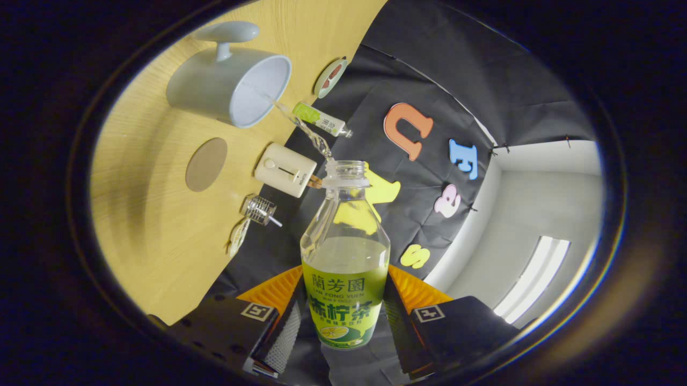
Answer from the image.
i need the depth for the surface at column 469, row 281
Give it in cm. Its depth is about 104.9 centimeters.
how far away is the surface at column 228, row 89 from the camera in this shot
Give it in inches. Looks like 4.1 inches.
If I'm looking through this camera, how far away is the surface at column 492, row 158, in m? 1.053 meters or so.
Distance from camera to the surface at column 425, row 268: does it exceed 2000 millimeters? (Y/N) N
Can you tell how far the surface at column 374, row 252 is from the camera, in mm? 101 millimeters.
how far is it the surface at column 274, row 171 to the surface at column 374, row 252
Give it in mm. Estimated: 439 millimeters.
